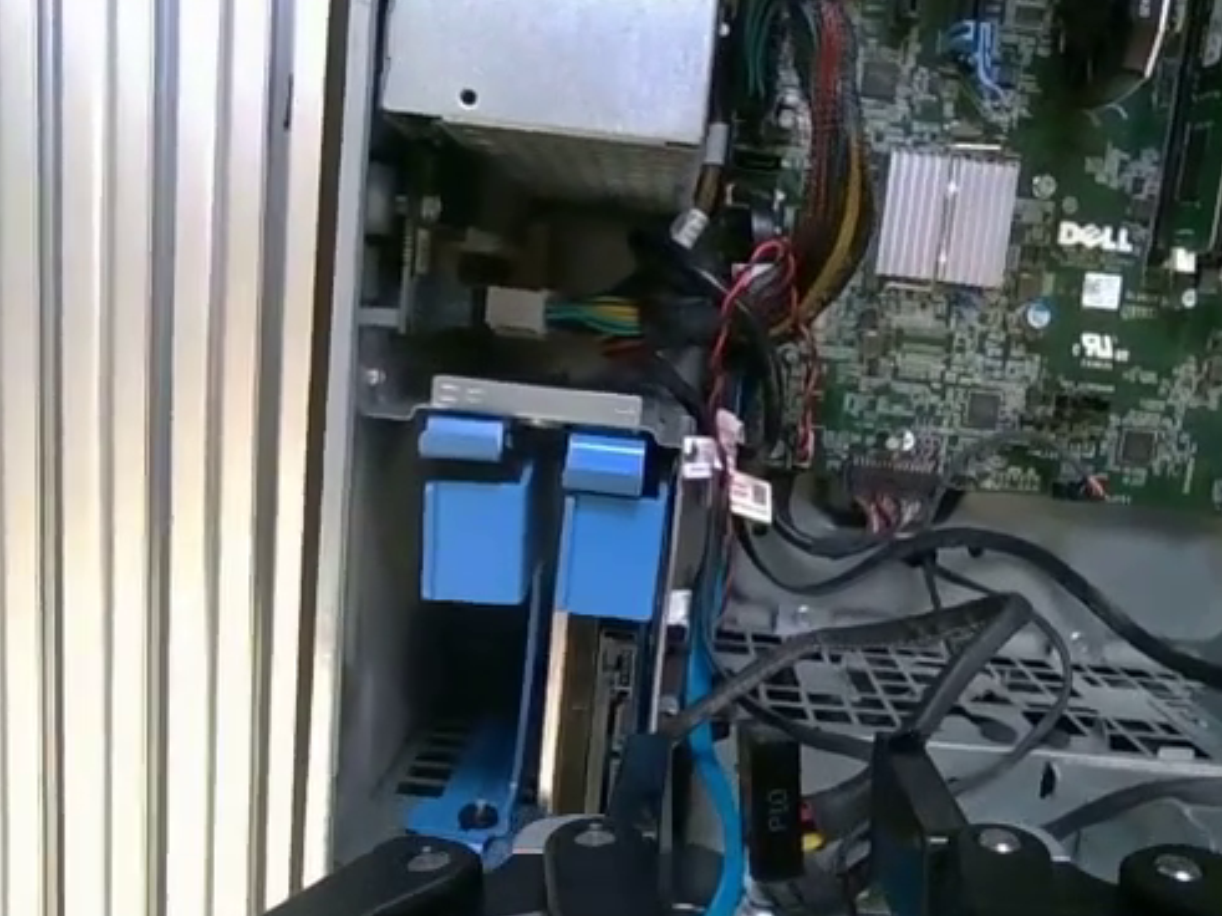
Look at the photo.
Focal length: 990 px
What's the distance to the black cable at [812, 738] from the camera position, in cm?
27.4
